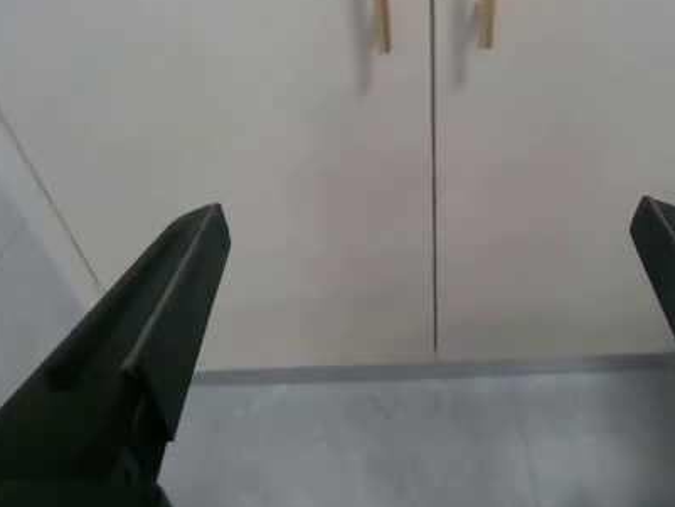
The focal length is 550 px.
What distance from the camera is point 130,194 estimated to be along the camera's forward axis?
57.2cm

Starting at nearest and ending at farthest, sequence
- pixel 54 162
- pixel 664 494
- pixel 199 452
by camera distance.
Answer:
pixel 54 162, pixel 664 494, pixel 199 452

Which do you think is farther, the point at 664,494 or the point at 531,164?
the point at 664,494

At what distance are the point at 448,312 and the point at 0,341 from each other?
18.86 inches

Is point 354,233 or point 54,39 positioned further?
point 354,233

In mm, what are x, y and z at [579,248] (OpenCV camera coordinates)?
(273, -6, 594)

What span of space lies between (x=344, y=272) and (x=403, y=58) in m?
0.264

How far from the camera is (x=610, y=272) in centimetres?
61.7

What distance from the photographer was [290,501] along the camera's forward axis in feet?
2.467

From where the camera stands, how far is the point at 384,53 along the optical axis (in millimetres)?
441

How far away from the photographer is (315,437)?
2.701ft

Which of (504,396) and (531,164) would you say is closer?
(531,164)

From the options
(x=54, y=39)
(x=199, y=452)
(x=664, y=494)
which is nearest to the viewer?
(x=54, y=39)

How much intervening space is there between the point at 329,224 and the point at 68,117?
26.1 cm

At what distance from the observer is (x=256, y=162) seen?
1.764 feet

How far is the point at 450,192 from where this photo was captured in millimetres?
552

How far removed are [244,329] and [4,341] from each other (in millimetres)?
258

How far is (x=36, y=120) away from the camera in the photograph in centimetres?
51.8

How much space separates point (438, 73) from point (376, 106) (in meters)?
0.063

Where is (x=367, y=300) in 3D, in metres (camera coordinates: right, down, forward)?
(0.038, 0.057, 0.672)

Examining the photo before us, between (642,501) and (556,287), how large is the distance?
0.320m

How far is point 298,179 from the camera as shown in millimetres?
550

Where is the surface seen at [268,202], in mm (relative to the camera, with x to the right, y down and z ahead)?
(-70, -52, 572)
